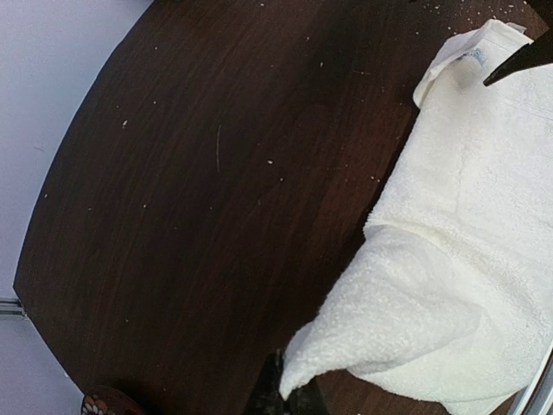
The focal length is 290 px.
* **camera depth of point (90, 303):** 298 millimetres
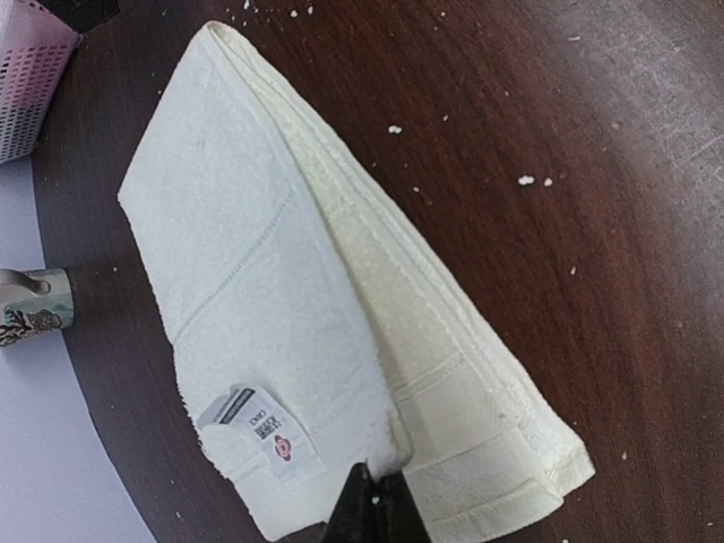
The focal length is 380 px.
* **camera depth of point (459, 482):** 130 millimetres
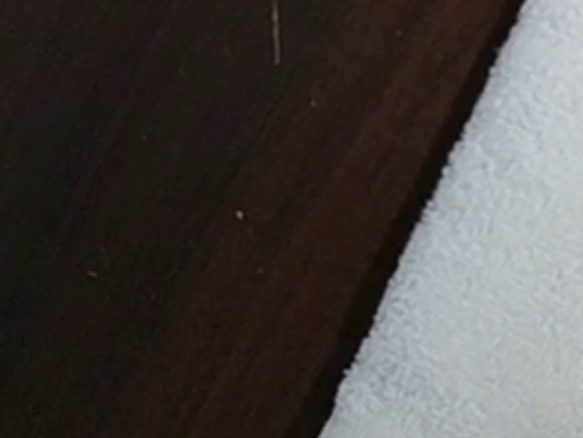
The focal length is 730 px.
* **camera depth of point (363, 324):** 159 millimetres
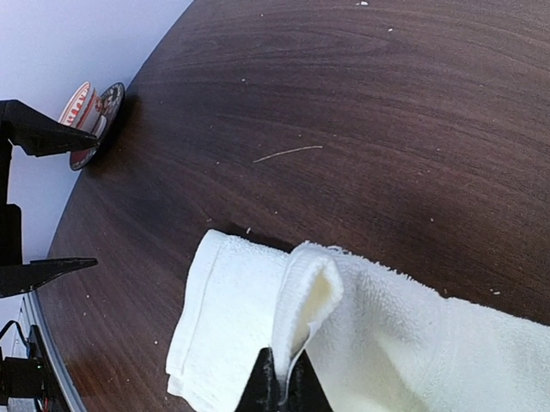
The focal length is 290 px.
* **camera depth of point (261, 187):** 209 millimetres
